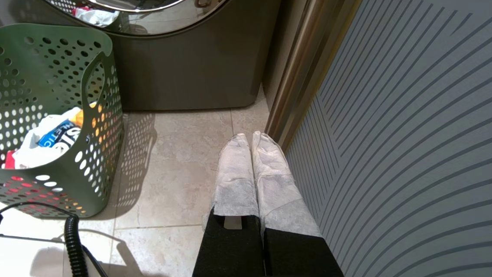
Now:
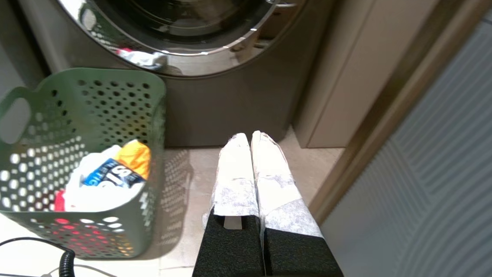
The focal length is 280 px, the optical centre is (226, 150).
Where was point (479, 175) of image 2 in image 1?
[373, 136]
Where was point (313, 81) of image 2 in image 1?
[279, 43]
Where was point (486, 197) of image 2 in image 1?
[376, 158]
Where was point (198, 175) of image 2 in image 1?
[161, 139]
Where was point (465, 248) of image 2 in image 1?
[360, 210]
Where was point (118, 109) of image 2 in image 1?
[72, 69]
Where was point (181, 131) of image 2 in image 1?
[147, 94]
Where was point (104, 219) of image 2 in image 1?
[36, 177]
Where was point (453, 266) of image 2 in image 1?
[351, 228]
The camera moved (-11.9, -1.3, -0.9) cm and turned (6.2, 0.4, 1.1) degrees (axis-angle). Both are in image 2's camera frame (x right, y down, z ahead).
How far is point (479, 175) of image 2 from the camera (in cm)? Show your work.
In image 1: (373, 136)
Lens distortion: too large to triangulate
Depth by eye ≈ 28.8 cm
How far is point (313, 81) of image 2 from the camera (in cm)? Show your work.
In image 1: (279, 43)
Lens distortion: small
Corrected for the turn = (279, 43) rotated by (-6.2, -0.4, -1.1) degrees = (273, 76)
Parallax in x = 273 - 313 = -40 px
Pixels from centre = 273 - 226 = 47 px
Depth = (focal length * move right - pixels from centre * move ahead) / parallax = (280 * (-11.9) - 47 * (-0.9)) / (-40) = (-3332 - (-42.3)) / (-40) = -3289.7 / (-40) = 82.2 cm
